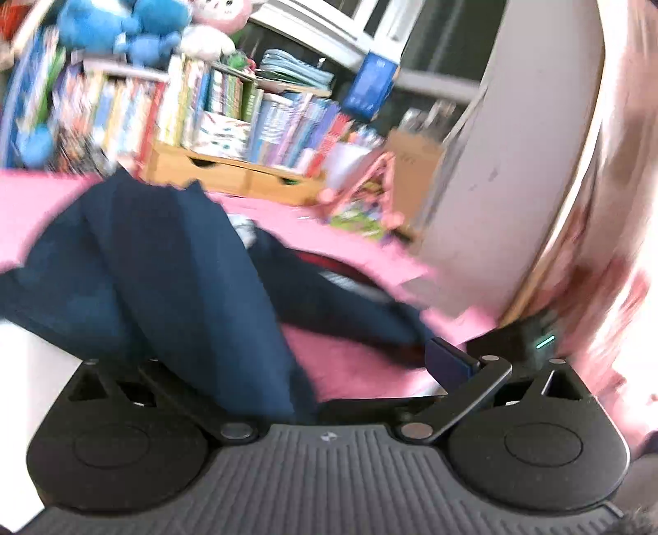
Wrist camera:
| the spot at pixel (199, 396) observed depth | 0.069 m |
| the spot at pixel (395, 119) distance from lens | 0.894 m |
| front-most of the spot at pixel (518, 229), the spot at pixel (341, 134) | the spot at pixel (518, 229) |
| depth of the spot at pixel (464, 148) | 0.749 m |
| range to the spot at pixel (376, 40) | 0.825 m |
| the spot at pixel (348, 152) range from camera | 0.823 m |
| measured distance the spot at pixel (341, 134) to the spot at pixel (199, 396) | 0.842 m |
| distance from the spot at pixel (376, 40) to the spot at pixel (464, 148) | 0.499 m |
